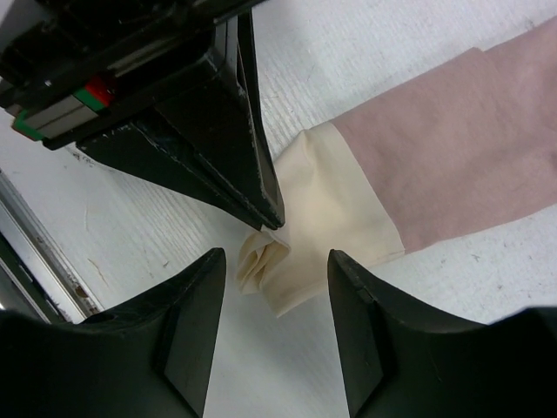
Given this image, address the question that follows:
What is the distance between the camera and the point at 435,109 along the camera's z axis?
0.191m

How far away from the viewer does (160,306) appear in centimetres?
8.3

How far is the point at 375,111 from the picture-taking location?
189 millimetres

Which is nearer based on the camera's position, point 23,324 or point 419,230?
point 23,324

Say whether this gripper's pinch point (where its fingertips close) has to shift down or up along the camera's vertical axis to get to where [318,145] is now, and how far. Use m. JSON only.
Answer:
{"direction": "up", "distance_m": 0.052}

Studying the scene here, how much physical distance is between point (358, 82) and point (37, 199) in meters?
0.183

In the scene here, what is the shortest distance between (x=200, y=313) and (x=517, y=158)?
0.196 meters

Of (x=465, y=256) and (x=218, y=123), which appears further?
(x=465, y=256)

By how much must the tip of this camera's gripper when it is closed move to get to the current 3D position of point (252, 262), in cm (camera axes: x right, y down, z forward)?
(-0.9, 0.9, 2.8)

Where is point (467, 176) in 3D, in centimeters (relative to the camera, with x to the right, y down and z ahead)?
(10.9, -1.8, 19.5)

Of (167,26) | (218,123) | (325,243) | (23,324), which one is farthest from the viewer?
(325,243)

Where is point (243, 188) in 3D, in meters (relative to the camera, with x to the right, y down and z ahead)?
(-0.012, -0.007, 0.121)

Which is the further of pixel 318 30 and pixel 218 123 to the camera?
pixel 318 30

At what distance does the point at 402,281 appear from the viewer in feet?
0.645

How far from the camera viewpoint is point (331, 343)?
7.73 inches

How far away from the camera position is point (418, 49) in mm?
188

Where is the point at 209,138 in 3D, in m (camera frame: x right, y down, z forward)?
(-0.019, -0.020, 0.097)

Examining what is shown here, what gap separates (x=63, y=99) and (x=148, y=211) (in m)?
0.105

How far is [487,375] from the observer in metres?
0.041

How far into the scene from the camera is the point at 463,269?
7.82 inches

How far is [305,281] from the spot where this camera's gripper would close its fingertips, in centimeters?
4.2

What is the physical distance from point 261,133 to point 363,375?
0.307ft

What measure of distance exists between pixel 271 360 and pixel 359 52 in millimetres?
179

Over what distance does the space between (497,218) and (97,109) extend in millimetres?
209

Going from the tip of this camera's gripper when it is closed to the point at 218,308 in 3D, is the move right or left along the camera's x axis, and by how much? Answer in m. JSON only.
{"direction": "left", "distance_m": 0.020}

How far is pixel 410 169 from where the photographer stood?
0.631ft

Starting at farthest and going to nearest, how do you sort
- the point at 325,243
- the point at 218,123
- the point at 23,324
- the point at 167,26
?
the point at 325,243 → the point at 218,123 → the point at 167,26 → the point at 23,324
